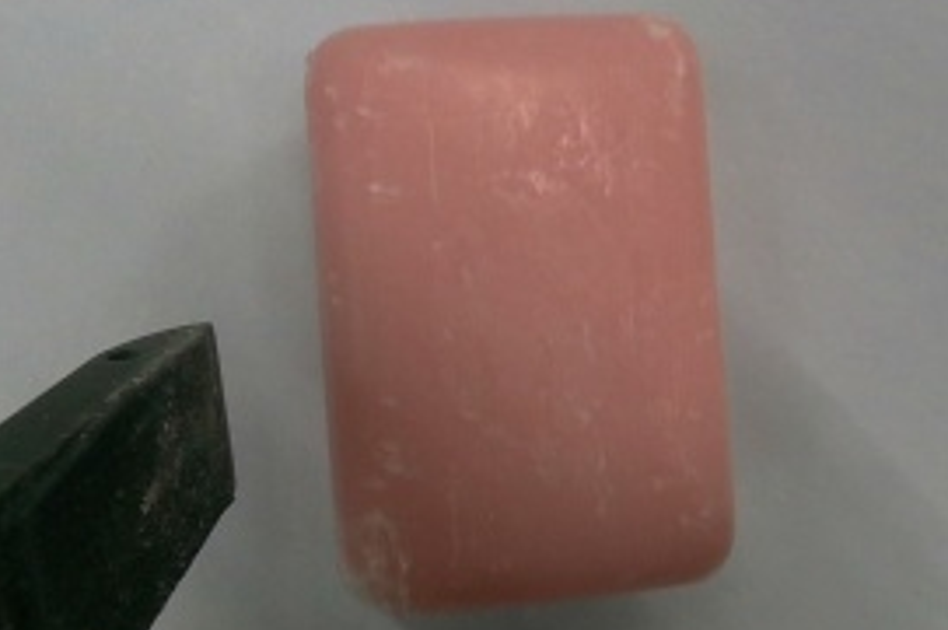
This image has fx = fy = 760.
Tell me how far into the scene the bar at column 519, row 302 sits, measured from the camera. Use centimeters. 9.3 cm
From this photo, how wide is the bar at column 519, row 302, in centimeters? 4.9 cm
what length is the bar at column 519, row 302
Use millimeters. 72 mm
